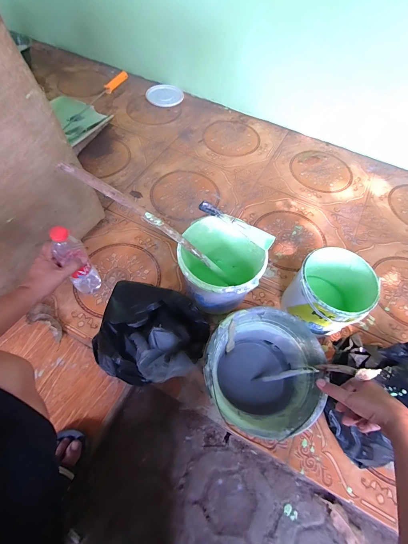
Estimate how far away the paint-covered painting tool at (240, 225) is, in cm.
67.3
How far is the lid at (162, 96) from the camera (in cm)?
131.8
